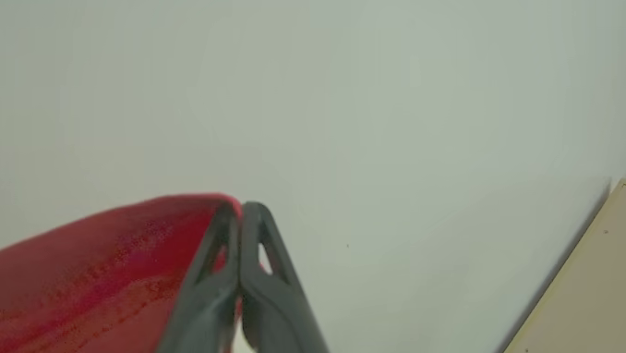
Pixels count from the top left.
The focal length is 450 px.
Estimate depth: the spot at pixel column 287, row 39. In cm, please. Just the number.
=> 43.7
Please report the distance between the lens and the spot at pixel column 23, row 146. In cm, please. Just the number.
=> 30.5
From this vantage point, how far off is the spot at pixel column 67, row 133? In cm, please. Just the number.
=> 32.4
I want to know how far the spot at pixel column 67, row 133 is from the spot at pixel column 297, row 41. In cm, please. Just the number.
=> 23.5
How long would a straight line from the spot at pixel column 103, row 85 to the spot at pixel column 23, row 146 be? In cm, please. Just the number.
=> 7.6
